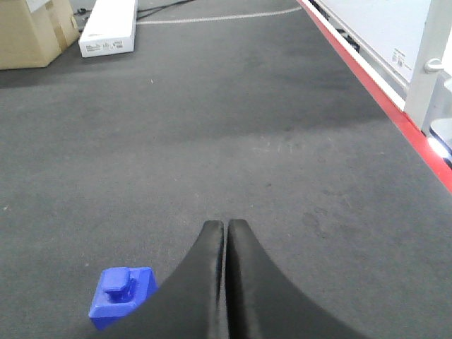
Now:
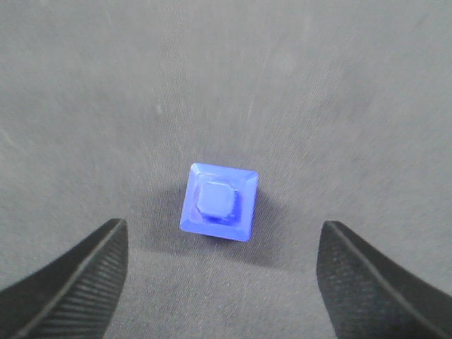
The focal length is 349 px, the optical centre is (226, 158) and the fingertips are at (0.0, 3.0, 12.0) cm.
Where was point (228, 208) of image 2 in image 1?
[124, 281]
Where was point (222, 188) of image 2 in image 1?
[121, 270]
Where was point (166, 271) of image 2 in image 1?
out of view
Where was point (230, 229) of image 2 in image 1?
[129, 306]
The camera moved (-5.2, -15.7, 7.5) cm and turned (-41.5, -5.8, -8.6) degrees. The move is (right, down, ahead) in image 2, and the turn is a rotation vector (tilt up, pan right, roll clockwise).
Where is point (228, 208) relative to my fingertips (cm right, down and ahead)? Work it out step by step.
Same point in image 1: (124, 281)
Lens distortion: small
With the camera's turn undone = (124, 281) rotated by (41.5, 5.8, 8.6) degrees = (163, 3)
Shift in y = 3 - 208 = -205 px
Pixels from centre = 3 - 158 = -155 px
Depth = (focal length × move down - pixels from centre × move ahead) / shift = (349 × (-15.7) - (-155) × 7.5) / (-205) = (-5479.3 - (-1162.5)) / (-205) = -4316.8 / (-205) = 21.1 cm
Right of the camera = (x - centre x) × depth / focal length = (228 - 226) × 21.1 / 349 = 0.1 cm
Down from the camera = (y - centre y) × depth / focal length = (208 - 158) × 21.1 / 349 = 3.0 cm
Offset = (right, down, depth) - fingertips = (0.1, 3.0, 21.1) - (0.0, 3.0, 12.0) = (0.1, 0.0, 9.1) cm
Between the fingers? no
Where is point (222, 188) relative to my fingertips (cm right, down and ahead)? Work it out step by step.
Same point in image 1: (121, 270)
Lens distortion: small
With the camera's turn undone = (121, 270) rotated by (41.5, 5.8, 8.6) degrees = (160, -10)
Shift in y = -10 - 188 = -198 px
Pixels from centre = -10 - 158 = -168 px
Depth = (focal length × move down - pixels from centre × move ahead) / shift = (349 × (-15.7) - (-168) × 7.5) / (-198) = (-5479.3 - (-1260)) / (-198) = -4219.3 / (-198) = 21.3 cm
Right of the camera = (x - centre x) × depth / focal length = (222 - 226) × 21.3 / 349 = -0.2 cm
Down from the camera = (y - centre y) × depth / focal length = (188 - 158) × 21.3 / 349 = 1.8 cm
Offset = (right, down, depth) - fingertips = (-0.2, 1.8, 21.3) - (0.0, 3.0, 12.0) = (-0.2, -1.2, 9.3) cm
Between the fingers? no
